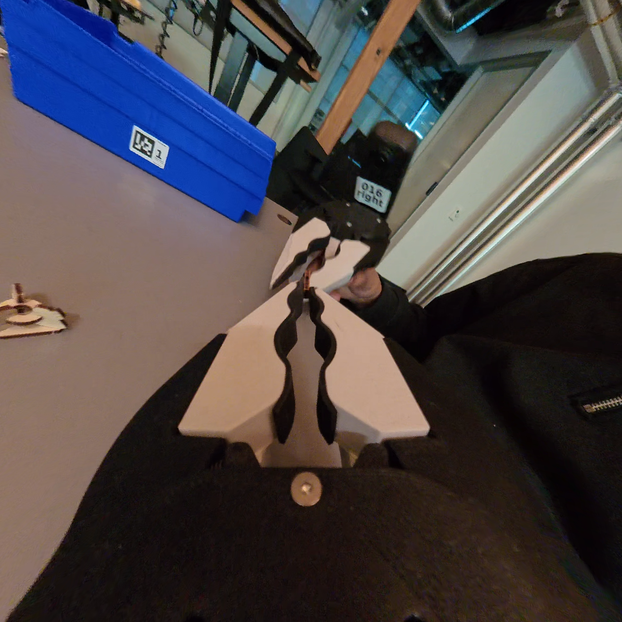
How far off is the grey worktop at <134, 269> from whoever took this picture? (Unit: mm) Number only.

216

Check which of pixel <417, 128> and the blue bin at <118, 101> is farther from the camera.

pixel <417, 128>

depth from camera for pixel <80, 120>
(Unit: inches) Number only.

11.9

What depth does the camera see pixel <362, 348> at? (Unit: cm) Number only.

9.0

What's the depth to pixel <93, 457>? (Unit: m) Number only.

0.121

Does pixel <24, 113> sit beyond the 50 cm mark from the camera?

nope

